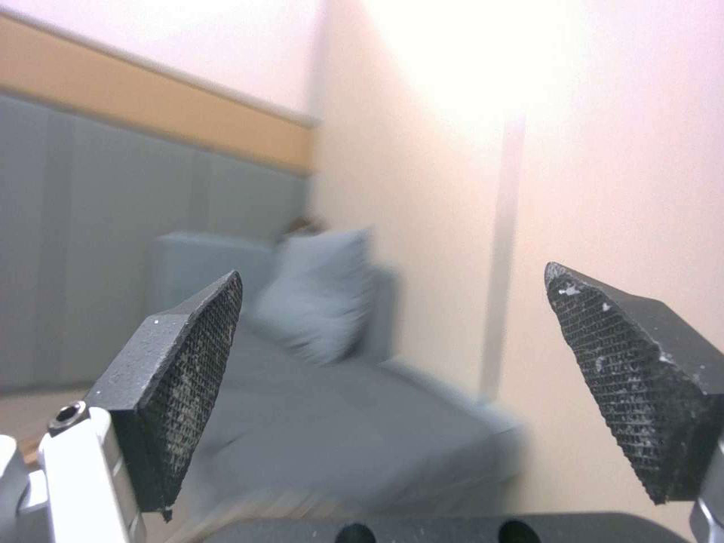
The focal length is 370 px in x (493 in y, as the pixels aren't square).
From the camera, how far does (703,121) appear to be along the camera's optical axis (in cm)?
68.1

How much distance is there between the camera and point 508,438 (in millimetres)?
927

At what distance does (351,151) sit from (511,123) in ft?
2.504

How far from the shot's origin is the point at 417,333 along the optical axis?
125.3 centimetres

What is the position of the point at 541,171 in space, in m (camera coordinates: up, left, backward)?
(0.192, -0.450, -0.927)

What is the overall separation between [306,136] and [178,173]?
656 millimetres

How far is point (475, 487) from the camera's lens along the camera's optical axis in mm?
824

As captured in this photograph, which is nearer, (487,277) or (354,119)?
(487,277)

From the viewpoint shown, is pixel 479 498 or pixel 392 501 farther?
pixel 479 498

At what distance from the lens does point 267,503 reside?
545mm

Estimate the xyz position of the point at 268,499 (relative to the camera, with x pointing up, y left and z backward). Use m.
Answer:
(-0.254, 0.142, -0.550)

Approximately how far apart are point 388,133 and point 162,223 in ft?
3.273

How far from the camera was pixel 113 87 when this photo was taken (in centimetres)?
143.3

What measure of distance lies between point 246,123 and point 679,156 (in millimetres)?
1619

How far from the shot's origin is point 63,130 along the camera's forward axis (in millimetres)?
1347

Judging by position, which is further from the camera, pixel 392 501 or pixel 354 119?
pixel 354 119

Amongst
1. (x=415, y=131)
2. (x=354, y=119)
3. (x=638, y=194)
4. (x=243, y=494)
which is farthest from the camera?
(x=354, y=119)

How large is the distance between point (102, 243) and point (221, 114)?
2.104 ft

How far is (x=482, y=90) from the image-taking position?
106.1 centimetres

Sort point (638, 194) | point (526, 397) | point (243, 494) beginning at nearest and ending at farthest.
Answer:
point (243, 494) < point (638, 194) < point (526, 397)

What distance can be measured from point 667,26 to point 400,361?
3.150ft

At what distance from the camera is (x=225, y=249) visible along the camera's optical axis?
1.649m

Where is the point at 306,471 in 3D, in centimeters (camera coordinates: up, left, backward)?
(-25.4, 9.7, -62.7)
